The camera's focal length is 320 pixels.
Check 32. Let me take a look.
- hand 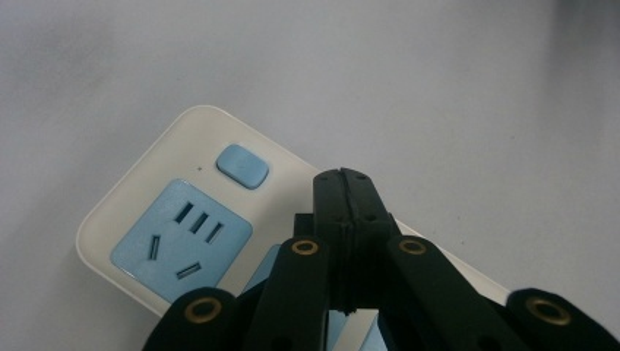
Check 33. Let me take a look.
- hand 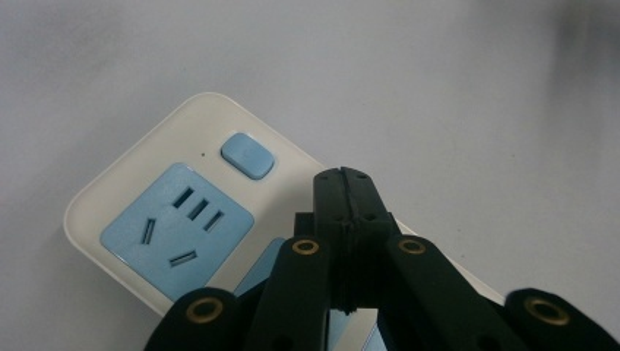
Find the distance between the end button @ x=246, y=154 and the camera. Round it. 11 cm.
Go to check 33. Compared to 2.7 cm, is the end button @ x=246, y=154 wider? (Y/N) N.
